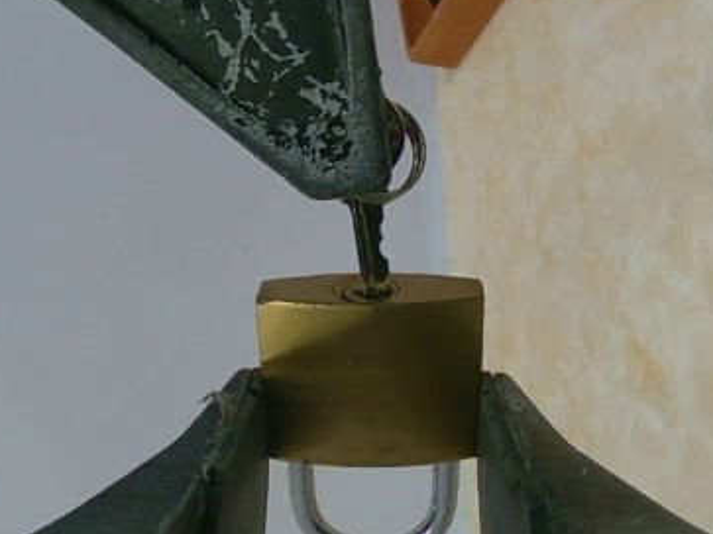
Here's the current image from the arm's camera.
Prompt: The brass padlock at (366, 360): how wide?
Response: Somewhere near 3.5 centimetres.

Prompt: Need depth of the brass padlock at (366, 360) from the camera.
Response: 13.4 centimetres, roughly.

